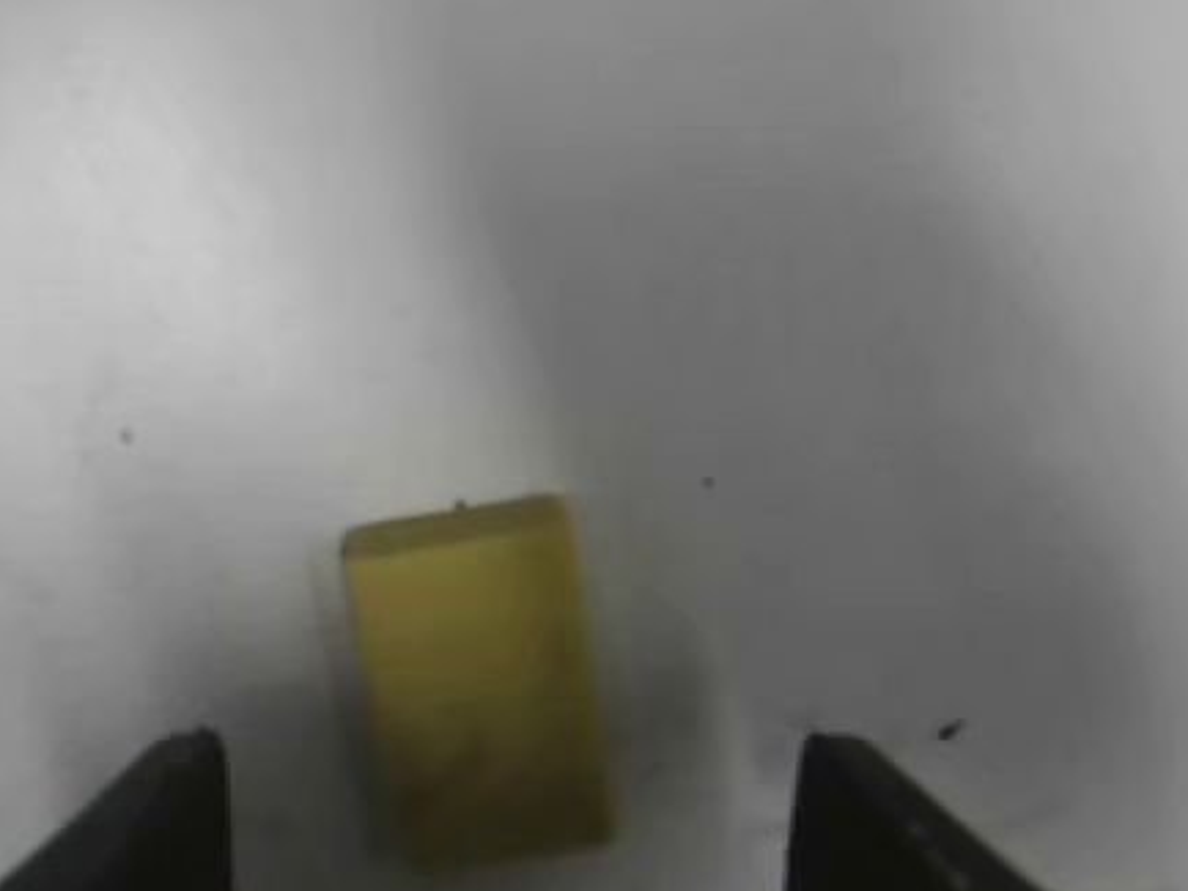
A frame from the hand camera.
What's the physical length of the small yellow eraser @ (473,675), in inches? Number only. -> 1.4
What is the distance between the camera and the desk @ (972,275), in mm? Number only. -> 139
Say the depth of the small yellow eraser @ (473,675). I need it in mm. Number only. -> 133
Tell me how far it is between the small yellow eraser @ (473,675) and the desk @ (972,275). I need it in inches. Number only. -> 2.6
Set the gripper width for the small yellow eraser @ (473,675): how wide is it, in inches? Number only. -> 0.9
